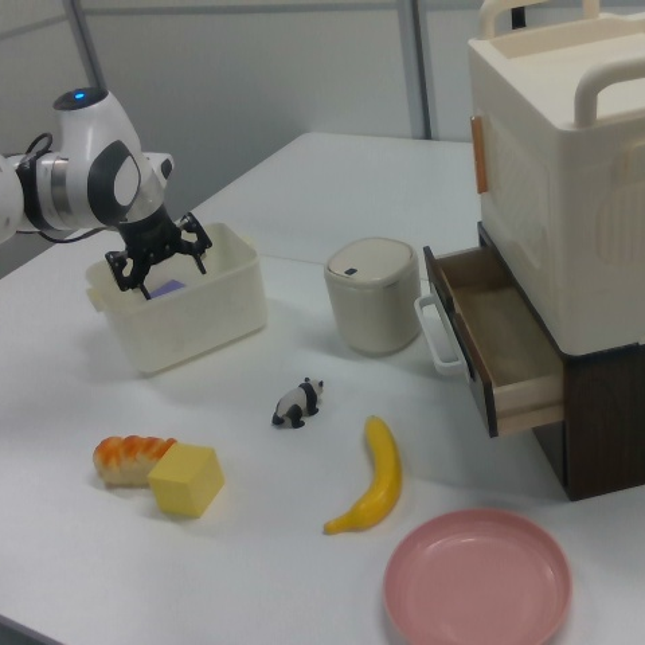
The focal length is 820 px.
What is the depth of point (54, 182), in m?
0.982
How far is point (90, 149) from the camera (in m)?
0.995
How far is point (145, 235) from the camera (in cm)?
116.0
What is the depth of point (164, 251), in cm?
122.5
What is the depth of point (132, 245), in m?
1.175
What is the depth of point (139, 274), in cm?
122.1
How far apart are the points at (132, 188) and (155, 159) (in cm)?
14.2
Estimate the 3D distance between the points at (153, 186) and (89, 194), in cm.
15.4
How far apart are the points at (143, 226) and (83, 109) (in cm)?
19.4
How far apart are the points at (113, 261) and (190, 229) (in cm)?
12.1
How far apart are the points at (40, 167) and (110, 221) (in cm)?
10.1
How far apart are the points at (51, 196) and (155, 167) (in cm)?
18.8
